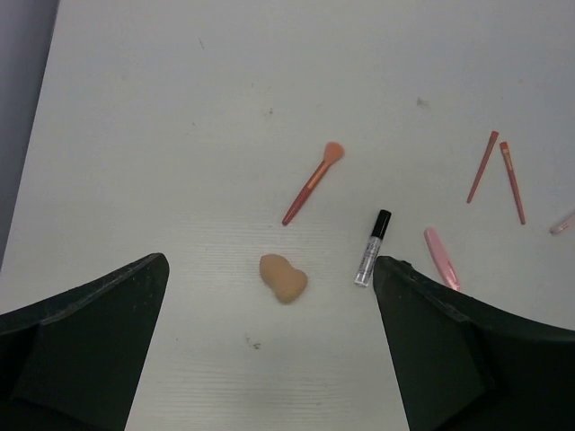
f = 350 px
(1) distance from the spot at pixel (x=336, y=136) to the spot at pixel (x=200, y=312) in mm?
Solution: That's roughly 257mm.
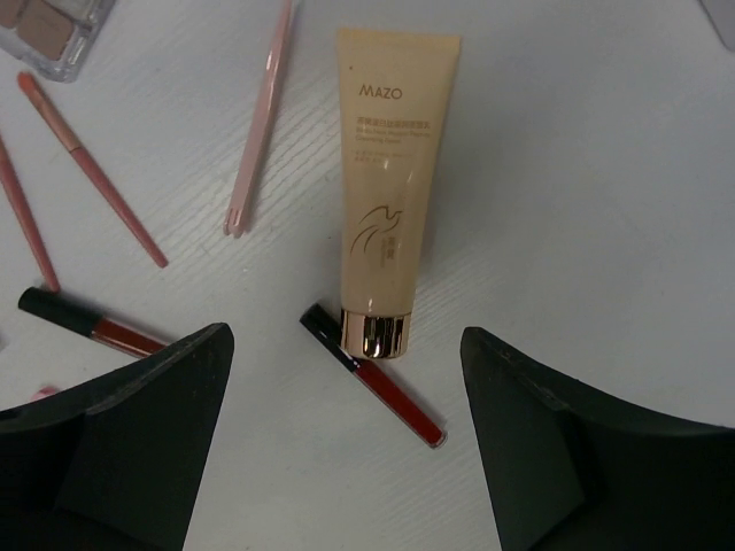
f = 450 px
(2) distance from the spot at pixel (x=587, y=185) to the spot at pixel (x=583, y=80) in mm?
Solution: That's roughly 47mm.
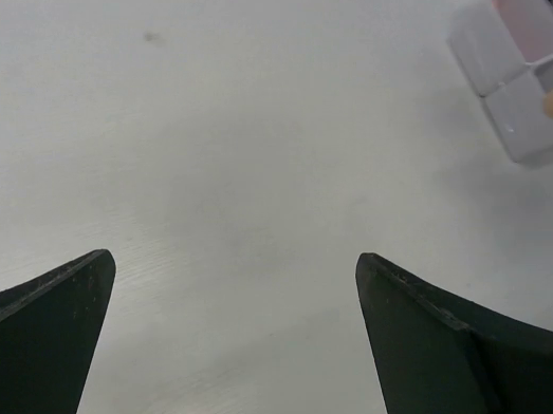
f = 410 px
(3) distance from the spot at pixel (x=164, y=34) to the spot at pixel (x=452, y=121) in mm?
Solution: That's roughly 343mm.
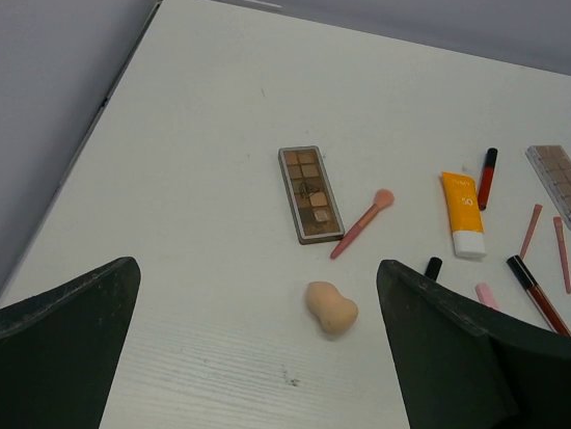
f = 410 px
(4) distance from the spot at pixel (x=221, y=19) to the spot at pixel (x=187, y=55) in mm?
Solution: That's roughly 104mm.
